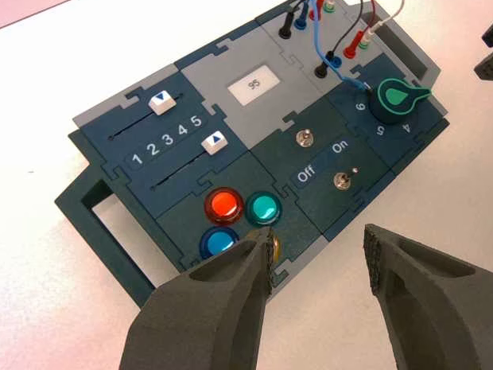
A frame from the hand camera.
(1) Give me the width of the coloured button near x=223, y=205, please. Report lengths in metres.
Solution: Roughly 0.031 m
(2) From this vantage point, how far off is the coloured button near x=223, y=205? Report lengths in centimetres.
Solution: Roughly 28.1 cm
